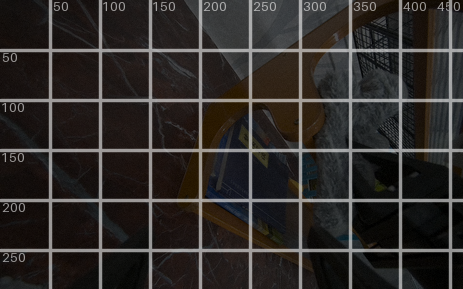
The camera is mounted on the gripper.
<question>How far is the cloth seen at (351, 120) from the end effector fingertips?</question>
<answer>0.145 m</answer>
